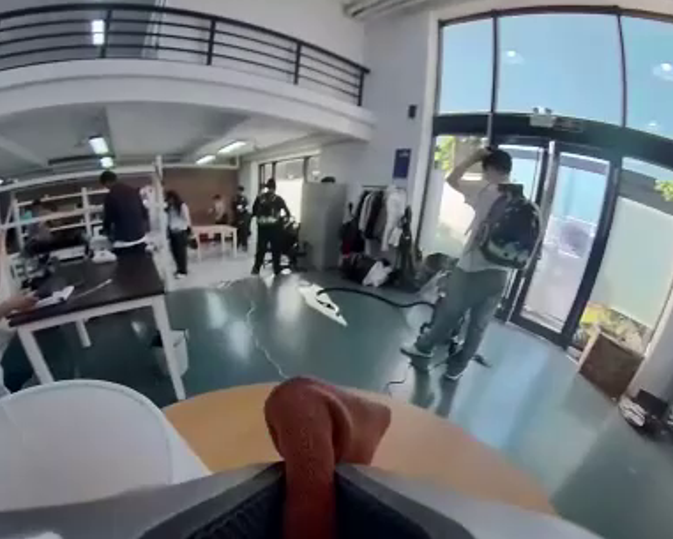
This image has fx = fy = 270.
Relative to the camera, pixel <278, 363> sits at a depth of 1.87 m.
Along the camera's viewing axis, pixel <87, 317> is 0.96 m out.
The distance between the lens and pixel <474, 423> is 1.44 m.
Along the camera's viewing axis, pixel <520, 402> is 1.65 m out.
